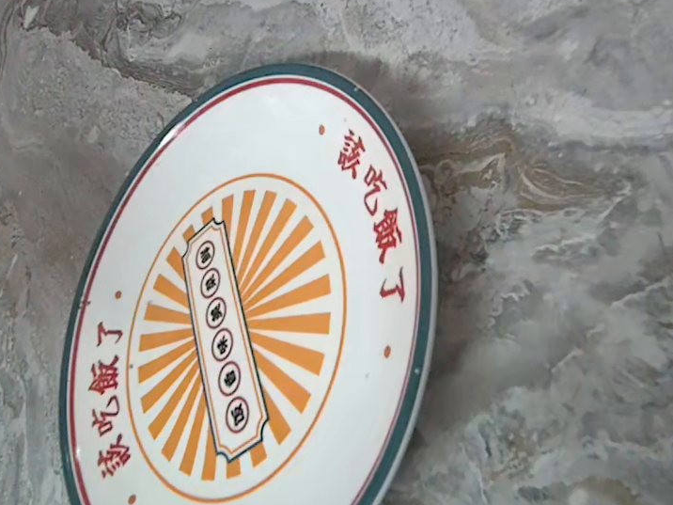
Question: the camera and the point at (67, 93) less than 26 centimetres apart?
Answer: no

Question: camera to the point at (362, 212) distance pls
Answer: approx. 20.6 centimetres

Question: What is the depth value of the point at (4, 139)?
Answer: approx. 42.5 centimetres

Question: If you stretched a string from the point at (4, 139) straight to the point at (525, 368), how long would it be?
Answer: approx. 39.0 centimetres

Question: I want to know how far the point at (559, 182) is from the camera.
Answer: approx. 17.5 centimetres

